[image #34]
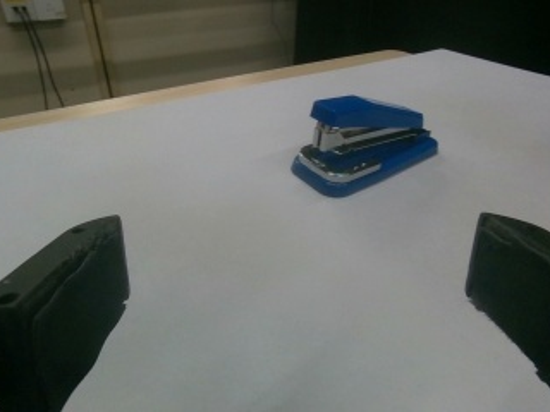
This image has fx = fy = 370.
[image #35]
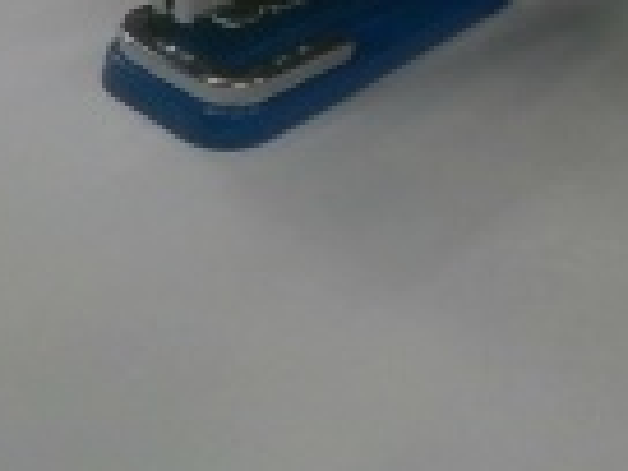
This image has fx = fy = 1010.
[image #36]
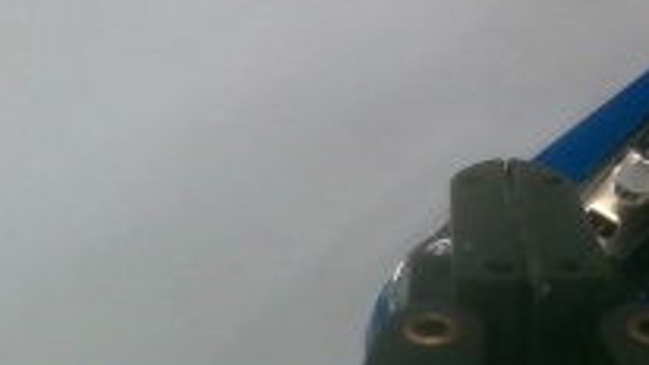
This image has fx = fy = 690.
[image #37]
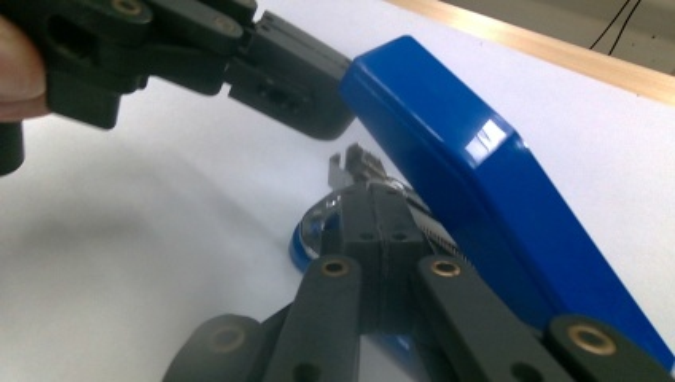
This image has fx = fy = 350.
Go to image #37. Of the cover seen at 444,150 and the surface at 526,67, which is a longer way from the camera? The surface at 526,67.
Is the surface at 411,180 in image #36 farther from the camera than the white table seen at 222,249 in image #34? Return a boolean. False
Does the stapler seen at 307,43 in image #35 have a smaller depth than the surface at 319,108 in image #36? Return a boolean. False
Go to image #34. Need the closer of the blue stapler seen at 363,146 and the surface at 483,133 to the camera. The blue stapler seen at 363,146.
